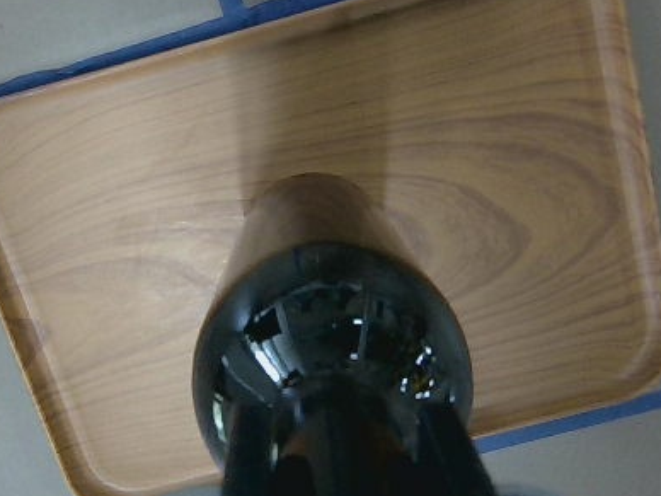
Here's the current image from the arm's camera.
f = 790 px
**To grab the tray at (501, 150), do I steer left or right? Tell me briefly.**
Right, no doubt.

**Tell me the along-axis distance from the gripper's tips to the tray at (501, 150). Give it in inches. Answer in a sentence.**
That'd be 8.3 in.

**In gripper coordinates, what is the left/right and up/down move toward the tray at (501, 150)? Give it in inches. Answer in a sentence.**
You'd move 3.4 in to the right and 1.7 in up.

